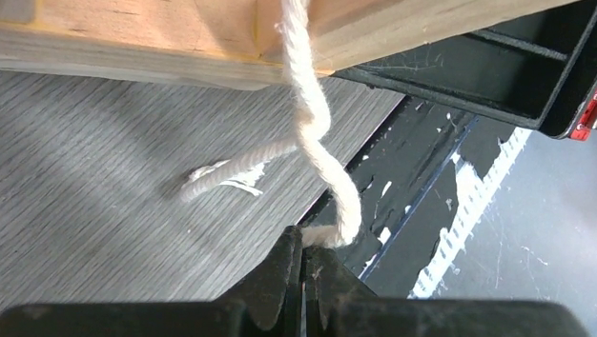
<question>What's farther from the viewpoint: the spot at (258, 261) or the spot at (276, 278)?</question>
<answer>spot at (258, 261)</answer>
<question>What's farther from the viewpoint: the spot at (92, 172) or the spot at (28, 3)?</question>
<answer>spot at (92, 172)</answer>
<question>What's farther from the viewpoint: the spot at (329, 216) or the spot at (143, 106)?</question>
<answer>spot at (329, 216)</answer>
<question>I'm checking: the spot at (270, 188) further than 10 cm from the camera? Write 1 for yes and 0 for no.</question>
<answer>1</answer>
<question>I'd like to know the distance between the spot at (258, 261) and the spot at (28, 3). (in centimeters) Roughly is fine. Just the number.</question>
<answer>19</answer>
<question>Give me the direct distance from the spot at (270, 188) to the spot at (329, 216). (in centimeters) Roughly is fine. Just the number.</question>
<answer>5</answer>
